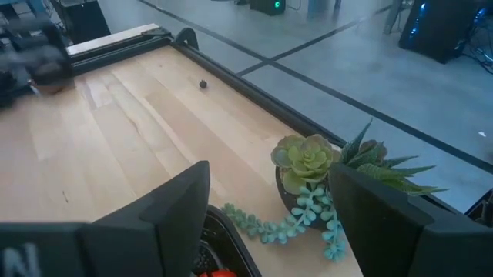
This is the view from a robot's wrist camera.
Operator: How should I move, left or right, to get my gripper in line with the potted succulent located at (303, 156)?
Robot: right
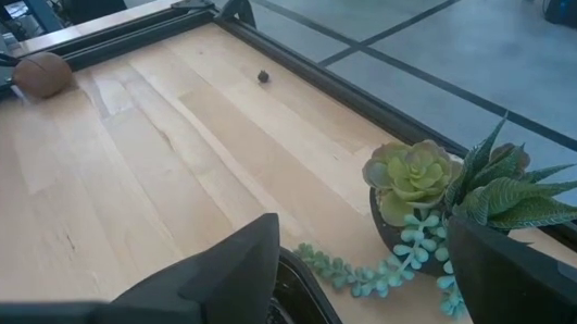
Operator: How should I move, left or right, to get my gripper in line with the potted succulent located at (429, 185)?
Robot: right
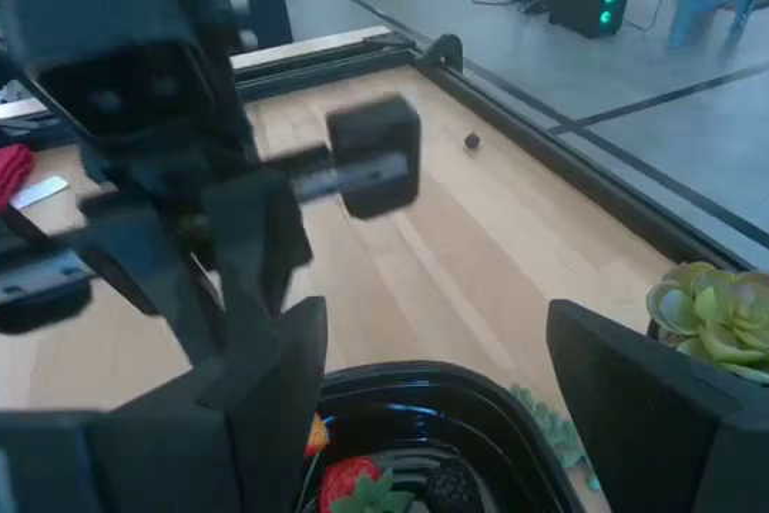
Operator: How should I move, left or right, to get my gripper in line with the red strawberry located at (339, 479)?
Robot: left
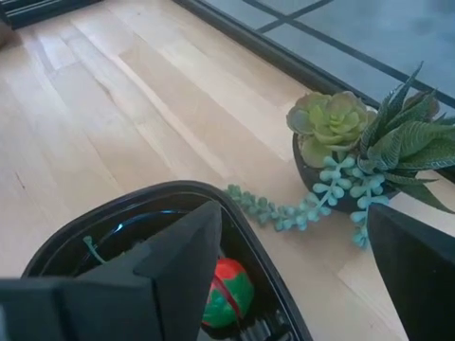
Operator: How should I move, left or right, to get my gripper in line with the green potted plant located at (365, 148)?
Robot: right
